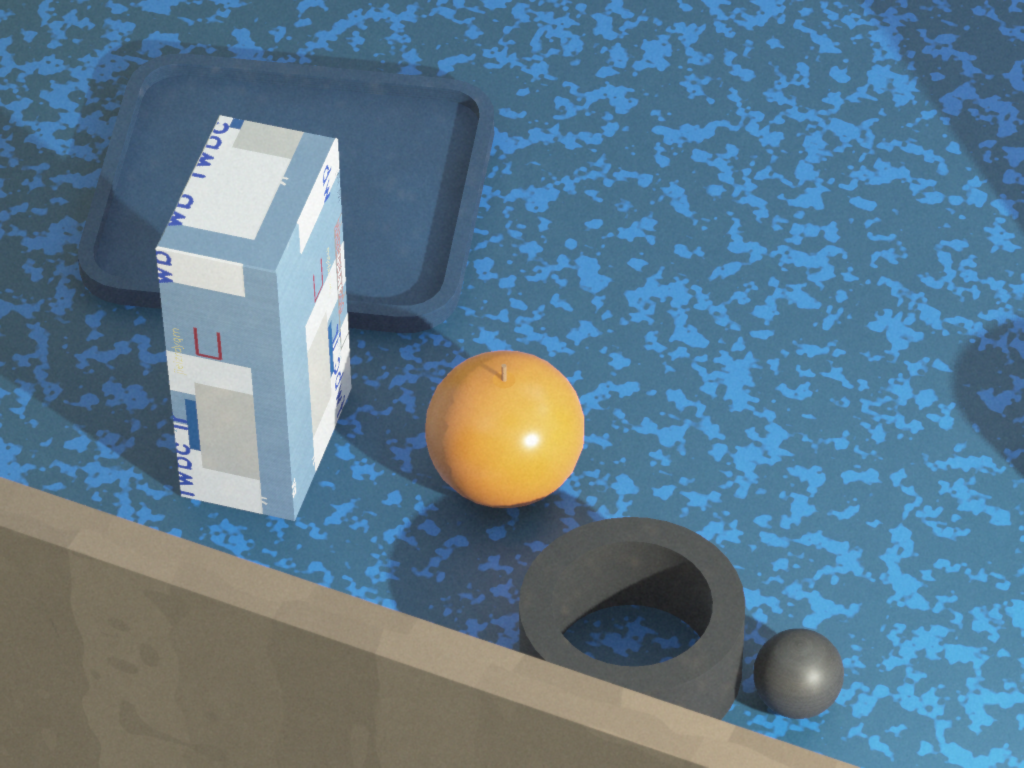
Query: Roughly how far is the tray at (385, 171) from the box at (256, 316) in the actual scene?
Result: 0.28 m
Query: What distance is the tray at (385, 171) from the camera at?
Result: 2.24 m
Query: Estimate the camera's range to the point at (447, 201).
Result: 2.23 m
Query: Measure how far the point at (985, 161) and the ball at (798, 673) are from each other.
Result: 0.40 m
